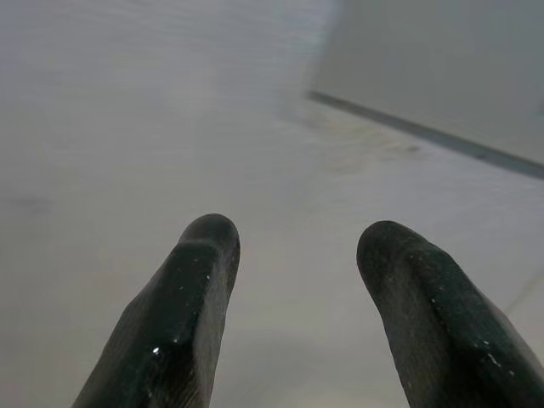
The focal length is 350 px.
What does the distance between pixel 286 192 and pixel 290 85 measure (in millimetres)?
92

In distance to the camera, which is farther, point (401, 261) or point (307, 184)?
point (307, 184)

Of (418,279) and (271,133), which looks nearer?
(418,279)

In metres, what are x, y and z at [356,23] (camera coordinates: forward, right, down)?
(0.237, 0.055, -0.127)

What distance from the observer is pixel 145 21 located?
0.783ft

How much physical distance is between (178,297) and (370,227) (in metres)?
0.062

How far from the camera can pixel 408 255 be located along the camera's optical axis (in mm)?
77

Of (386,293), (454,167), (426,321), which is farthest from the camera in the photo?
(454,167)

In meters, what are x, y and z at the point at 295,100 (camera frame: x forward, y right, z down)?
(0.266, 0.014, -0.082)

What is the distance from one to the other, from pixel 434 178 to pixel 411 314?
256mm

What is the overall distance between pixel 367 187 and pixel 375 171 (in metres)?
0.016

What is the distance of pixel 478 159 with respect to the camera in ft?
0.941

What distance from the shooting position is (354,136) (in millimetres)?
279

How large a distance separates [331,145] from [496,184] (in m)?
0.150

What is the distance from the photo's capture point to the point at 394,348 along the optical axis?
0.082m

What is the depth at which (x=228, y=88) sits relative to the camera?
262 mm

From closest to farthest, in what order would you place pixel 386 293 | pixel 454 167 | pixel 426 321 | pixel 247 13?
pixel 426 321 → pixel 386 293 → pixel 247 13 → pixel 454 167

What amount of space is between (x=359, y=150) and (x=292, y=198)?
0.232 ft

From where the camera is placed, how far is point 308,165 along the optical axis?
293mm

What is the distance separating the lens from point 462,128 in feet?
0.895

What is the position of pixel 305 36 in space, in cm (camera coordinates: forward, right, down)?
(24.3, 2.0, -12.1)

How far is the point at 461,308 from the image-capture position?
0.061 m
